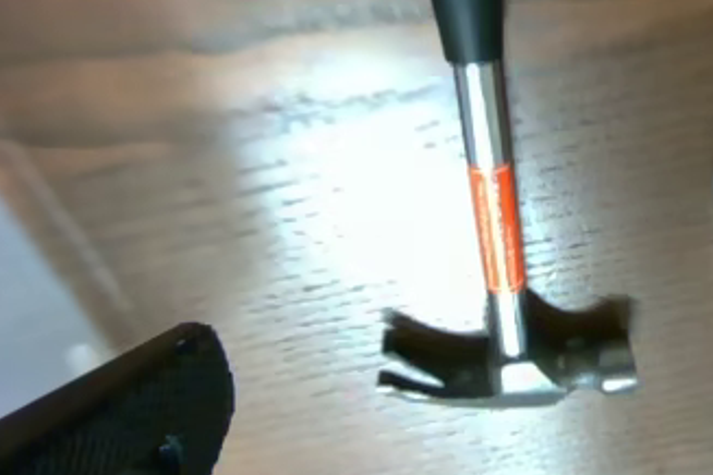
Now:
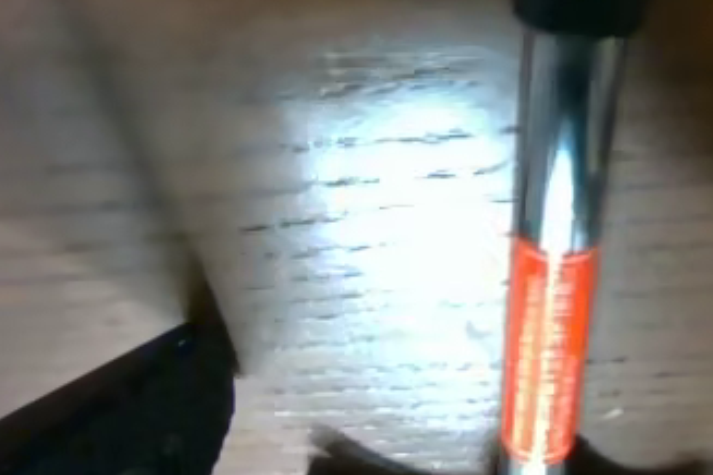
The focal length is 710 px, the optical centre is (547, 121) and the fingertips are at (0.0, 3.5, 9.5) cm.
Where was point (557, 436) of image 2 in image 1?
[512, 276]
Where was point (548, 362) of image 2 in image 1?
[497, 230]
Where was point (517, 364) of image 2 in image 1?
[482, 235]
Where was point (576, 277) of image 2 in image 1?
[501, 180]
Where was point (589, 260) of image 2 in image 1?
[507, 171]
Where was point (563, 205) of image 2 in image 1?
[485, 144]
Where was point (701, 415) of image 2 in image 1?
[603, 270]
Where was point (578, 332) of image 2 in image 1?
[510, 211]
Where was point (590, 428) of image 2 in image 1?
[542, 287]
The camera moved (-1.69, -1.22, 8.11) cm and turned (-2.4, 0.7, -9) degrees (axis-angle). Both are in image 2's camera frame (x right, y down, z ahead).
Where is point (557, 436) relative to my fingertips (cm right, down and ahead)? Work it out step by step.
Same point in image 1: (512, 276)
Lens distortion: small
Corrected for the turn = (512, 276) rotated by (2.4, -0.7, 9) degrees = (482, 237)
Shift in y = 237 - 436 = -199 px
Pixels from centre = 237 - 121 = 116 px
Depth = (focal length * move down - pixels from centre * move ahead) / shift = (710 * (-1.22) - 116 * 8.11) / (-199) = (-866.2 - 940.76) / (-199) = -1806.96 / (-199) = 9.1 cm
Right of the camera = (x - centre x) * depth / focal length = (557 - 547) * 9.1 / 710 = 0.1 cm
Down from the camera = (y - centre y) * depth / focal length = (436 - 121) * 9.1 / 710 = 4.0 cm
Offset = (right, down, depth) - fingertips = (0.1, 4.0, 9.1) - (0.0, 3.5, 9.5) = (0.1, 0.5, -0.4) cm
Is that point where the fingertips would close? yes
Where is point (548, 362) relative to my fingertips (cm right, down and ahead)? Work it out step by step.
Same point in image 1: (497, 230)
Lens distortion: small
Corrected for the turn = (497, 230) rotated by (2.4, -0.7, 9) degrees = (475, 190)
Shift in y = 190 - 362 = -172 px
Pixels from centre = 190 - 121 = 69 px
Depth = (focal length * move down - pixels from centre * move ahead) / shift = (710 * (-1.22) - 69 * 8.11) / (-172) = (-866.2 - 559.59) / (-172) = -1425.79 / (-172) = 8.3 cm
Right of the camera = (x - centre x) * depth / focal length = (548 - 547) * 8.3 / 710 = 0.0 cm
Down from the camera = (y - centre y) * depth / focal length = (362 - 121) * 8.3 / 710 = 2.8 cm
Offset = (right, down, depth) - fingertips = (0.0, 2.8, 8.3) - (0.0, 3.5, 9.5) = (0.0, -0.7, -1.2) cm
Is that point where the fingertips would close? maybe
